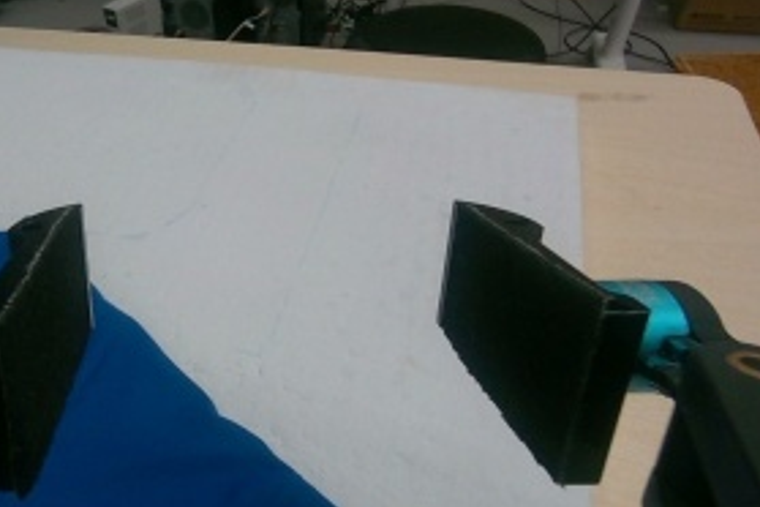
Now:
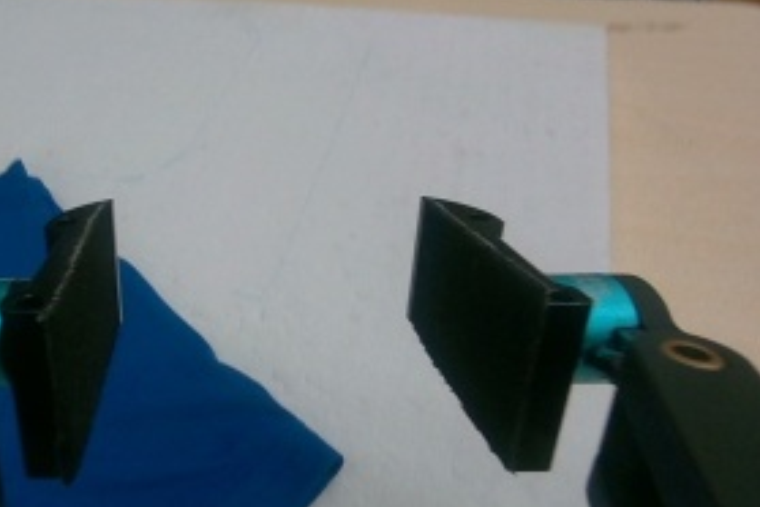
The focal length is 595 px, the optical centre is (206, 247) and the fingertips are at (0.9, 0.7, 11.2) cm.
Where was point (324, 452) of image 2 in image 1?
[321, 505]
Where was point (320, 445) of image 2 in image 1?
[316, 498]
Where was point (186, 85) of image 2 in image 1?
[186, 146]
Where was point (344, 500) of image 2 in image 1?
out of view
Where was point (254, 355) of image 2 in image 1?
[254, 410]
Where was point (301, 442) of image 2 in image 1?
[297, 495]
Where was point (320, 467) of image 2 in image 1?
out of view
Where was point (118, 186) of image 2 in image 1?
[120, 243]
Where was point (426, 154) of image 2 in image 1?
[412, 216]
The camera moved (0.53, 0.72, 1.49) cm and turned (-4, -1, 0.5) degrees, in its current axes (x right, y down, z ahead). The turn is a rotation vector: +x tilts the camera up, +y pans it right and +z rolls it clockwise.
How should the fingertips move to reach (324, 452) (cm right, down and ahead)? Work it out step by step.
In image 1: (321, 505)
Lens distortion: small
Without the rotation = (321, 505) rotated by (4, 1, -0.5) degrees = (331, 457)
Shift in x = 331 - 324 = 7 px, too small to triangulate
Estimated depth: about 18.3 cm
Right of the camera = (x - centre x) * depth / focal length = (324 - 206) * 18.3 / 595 = 3.6 cm
Down from the camera = (y - centre y) * depth / focal length = (452 - 247) * 18.3 / 595 = 6.3 cm
From the fingertips = (right, down, depth) - fingertips = (3.6, 6.3, 18.3) - (0.9, 0.7, 11.2) = (2.7, 5.6, 7.1) cm
Between the fingers? no
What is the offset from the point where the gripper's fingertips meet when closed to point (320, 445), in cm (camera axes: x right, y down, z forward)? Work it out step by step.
In image 1: (316, 498)
Lens distortion: small
Without the rotation = (316, 498) rotated by (4, 1, -0.5) degrees = (326, 450)
Shift in x = 326 - 320 = 6 px, too small to triangulate
Estimated depth: about 18.5 cm
Right of the camera = (x - centre x) * depth / focal length = (320 - 206) * 18.5 / 595 = 3.5 cm
Down from the camera = (y - centre y) * depth / focal length = (445 - 247) * 18.5 / 595 = 6.2 cm
From the fingertips = (right, down, depth) - fingertips = (3.5, 6.2, 18.5) - (0.9, 0.7, 11.2) = (2.6, 5.5, 7.3) cm
Between the fingers? no
